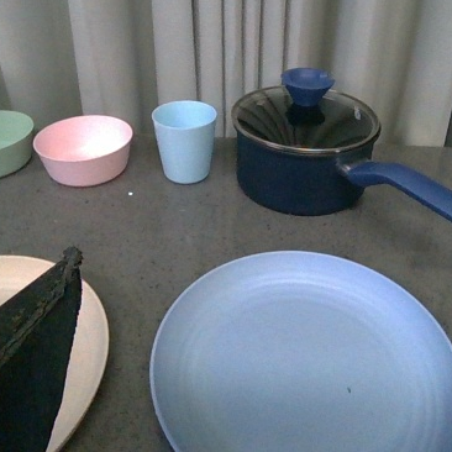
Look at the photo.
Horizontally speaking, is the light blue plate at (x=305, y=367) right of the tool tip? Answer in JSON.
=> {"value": true}
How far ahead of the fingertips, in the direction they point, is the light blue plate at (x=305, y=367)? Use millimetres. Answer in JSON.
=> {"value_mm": 171}
